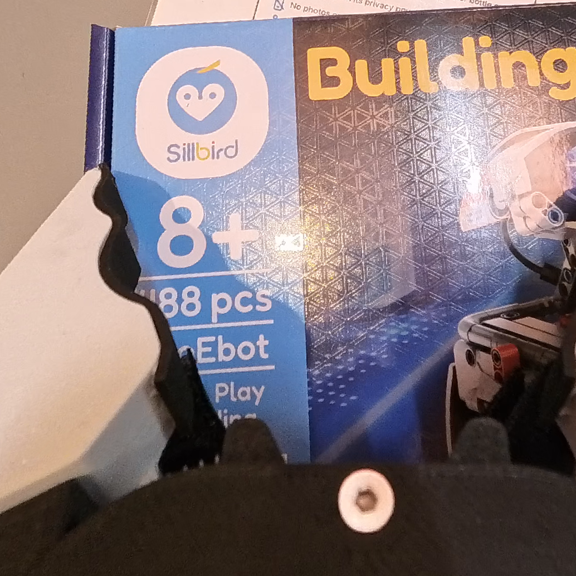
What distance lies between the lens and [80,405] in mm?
74

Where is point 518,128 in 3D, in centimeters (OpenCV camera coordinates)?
(7.1, -4.9, 12.2)

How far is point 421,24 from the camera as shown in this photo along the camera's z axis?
0.13 meters

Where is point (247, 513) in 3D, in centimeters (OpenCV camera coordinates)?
(-0.3, 2.3, 5.6)

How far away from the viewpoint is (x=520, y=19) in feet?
0.39

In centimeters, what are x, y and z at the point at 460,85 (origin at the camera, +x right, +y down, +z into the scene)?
(5.4, -6.4, 12.4)

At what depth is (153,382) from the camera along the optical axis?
7.5cm

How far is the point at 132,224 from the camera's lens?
0.14 metres

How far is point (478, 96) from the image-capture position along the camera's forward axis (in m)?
0.12

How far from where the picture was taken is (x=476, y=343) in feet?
0.42

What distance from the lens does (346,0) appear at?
184 mm

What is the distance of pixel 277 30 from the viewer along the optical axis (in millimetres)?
134
